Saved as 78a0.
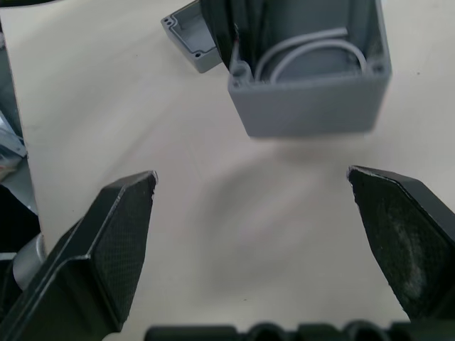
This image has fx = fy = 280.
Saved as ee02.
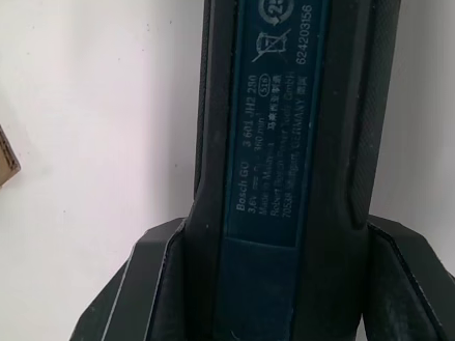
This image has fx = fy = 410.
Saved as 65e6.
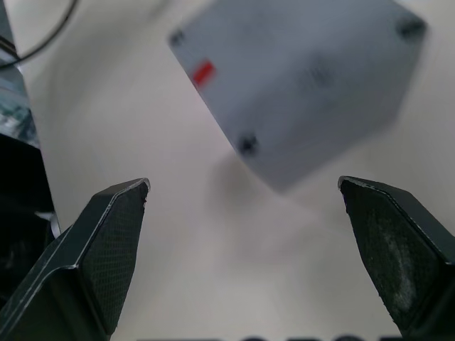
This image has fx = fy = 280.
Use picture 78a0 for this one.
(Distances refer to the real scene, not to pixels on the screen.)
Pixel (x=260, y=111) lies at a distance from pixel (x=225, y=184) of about 7 cm.
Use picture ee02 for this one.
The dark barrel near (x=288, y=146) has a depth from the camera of 7 cm.
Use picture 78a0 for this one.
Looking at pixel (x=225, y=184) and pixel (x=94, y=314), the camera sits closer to pixel (x=94, y=314).
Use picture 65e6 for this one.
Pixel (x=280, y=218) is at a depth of 14 cm.
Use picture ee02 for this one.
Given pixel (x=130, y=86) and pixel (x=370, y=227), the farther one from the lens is pixel (x=130, y=86).
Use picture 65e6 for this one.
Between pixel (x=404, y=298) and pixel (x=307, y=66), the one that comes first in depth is pixel (x=404, y=298).
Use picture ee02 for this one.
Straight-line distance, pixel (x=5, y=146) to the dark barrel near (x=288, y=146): 11 cm.
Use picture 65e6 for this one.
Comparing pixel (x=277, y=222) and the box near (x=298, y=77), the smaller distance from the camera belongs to the box near (x=298, y=77).
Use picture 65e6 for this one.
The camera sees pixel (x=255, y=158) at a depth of 11 cm.
